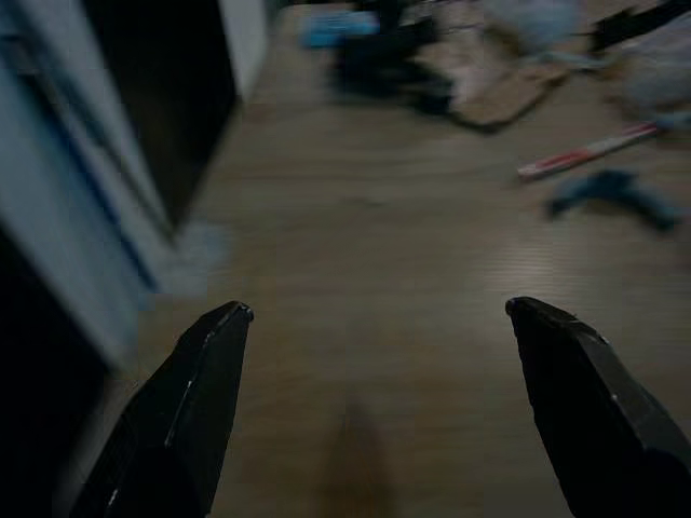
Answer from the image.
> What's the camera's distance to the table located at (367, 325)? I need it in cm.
20.2
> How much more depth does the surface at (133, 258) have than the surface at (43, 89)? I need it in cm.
22.7
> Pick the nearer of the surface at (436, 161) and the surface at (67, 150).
surface at (436, 161)
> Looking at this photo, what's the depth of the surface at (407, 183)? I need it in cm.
28.8
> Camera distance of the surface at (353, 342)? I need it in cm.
19.4
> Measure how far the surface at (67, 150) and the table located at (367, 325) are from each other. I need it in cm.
64.6
